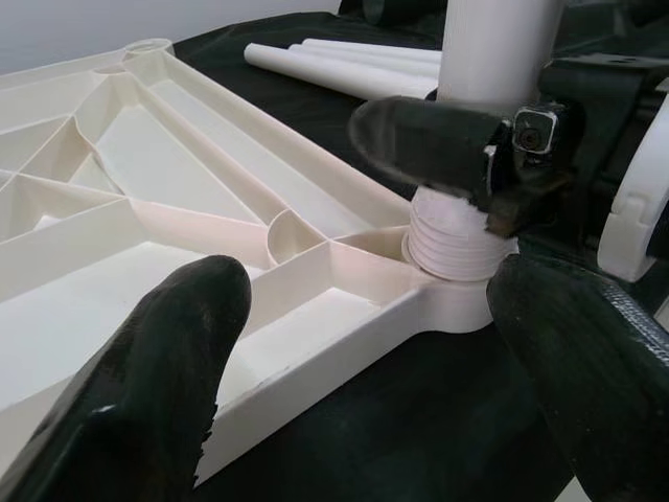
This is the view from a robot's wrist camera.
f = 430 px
nearest pick (the spot at pixel <563, 124>, the spot at pixel <484, 266>)	The spot at pixel <563, 124>
point-to-point distance the spot at pixel <177, 333>–the spot at pixel <398, 26>	622 mm
sensor-to-spot at pixel <177, 333> distance	68 mm
